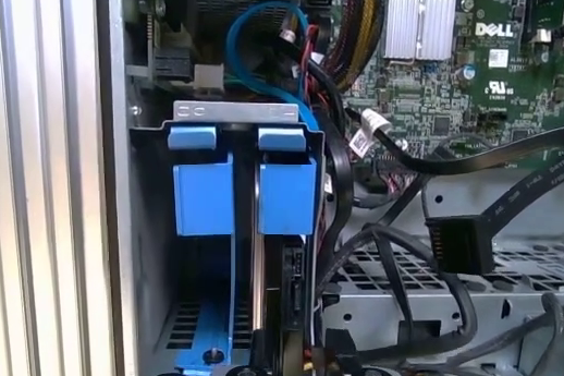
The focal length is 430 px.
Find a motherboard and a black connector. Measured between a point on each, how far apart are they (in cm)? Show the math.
Motherboard: pixel (497, 47), depth ≈ 28.5 cm
Black connector: pixel (463, 238), depth ≈ 10.4 cm
Gap across the image ≈ 15.8 cm
Depth gap = 28.5 − 10.4 = 18.1 cm
Straight-line distance = √(gap across the image² + depth gap²) = √(15.8² + 18.1²) = 24.0 cm
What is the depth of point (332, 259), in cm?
21.5
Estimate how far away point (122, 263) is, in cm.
14.7
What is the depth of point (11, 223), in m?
0.303
